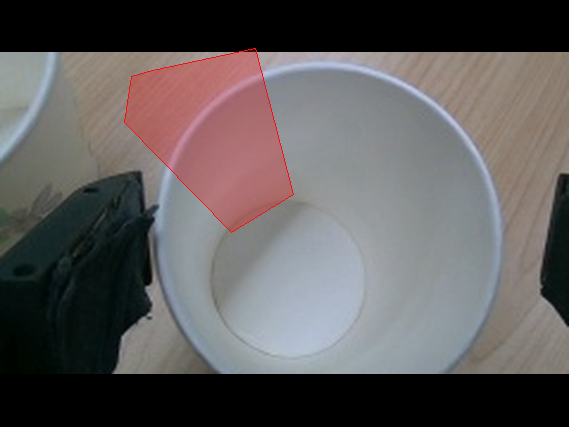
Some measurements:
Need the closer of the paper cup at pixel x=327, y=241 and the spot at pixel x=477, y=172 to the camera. the spot at pixel x=477, y=172
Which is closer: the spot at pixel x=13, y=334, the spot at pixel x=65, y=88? the spot at pixel x=13, y=334
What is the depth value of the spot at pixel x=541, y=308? 18.7cm
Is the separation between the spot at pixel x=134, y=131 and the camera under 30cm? yes
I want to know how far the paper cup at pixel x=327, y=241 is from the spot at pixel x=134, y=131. 8.1cm
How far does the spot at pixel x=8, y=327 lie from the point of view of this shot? 6.6cm
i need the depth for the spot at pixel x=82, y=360 7.2cm
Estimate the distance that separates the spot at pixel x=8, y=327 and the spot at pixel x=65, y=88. 7.1cm
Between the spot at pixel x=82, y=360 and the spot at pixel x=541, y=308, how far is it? 16.8cm
